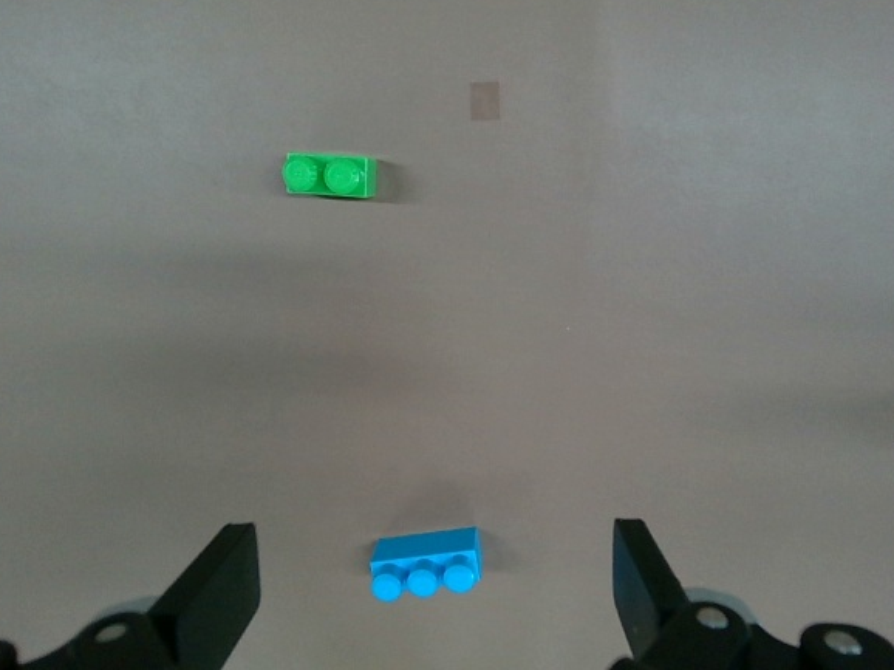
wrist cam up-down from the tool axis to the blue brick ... down: 7.6 inches
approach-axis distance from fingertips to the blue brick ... 13.4 inches
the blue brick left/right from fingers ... left: 1.3 inches
